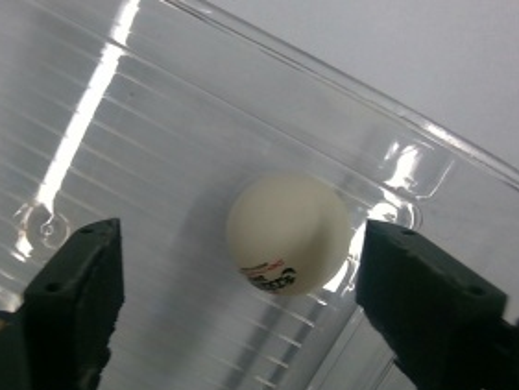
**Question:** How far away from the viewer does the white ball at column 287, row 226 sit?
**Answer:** ~96 mm

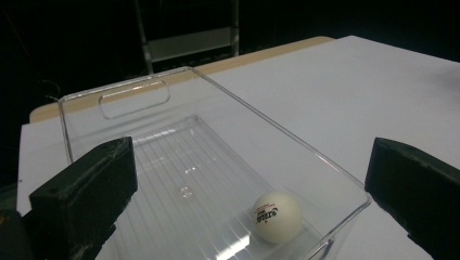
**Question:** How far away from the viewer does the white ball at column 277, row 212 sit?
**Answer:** ~178 mm

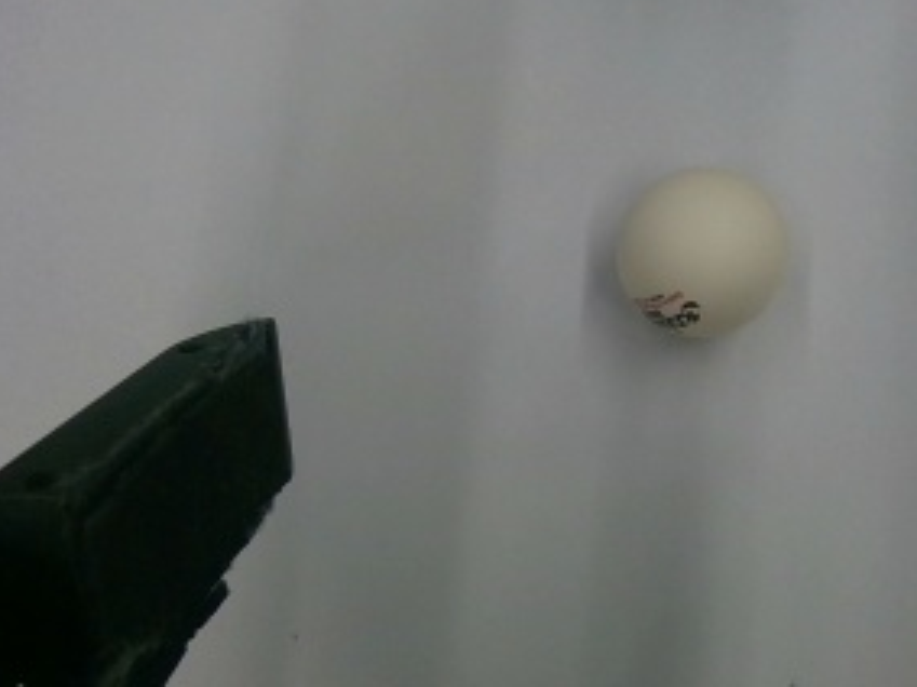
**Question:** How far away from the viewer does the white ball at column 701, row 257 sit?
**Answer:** ~152 mm

